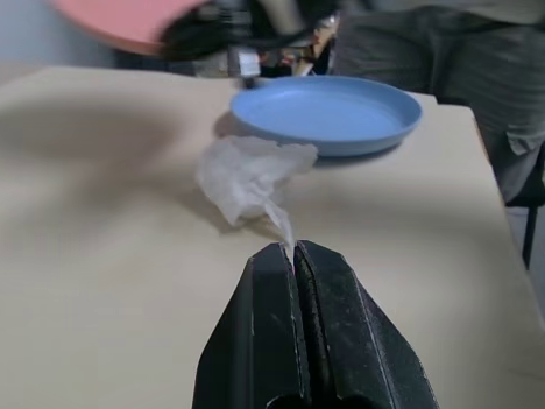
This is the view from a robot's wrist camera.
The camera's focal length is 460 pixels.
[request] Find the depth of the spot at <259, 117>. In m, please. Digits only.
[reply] 0.470
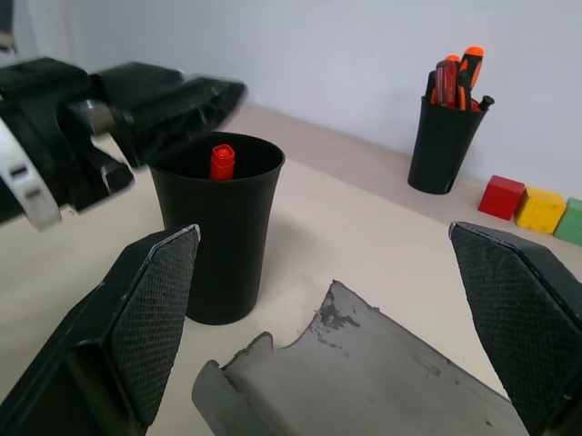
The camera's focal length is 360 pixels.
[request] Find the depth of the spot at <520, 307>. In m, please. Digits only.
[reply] 0.071
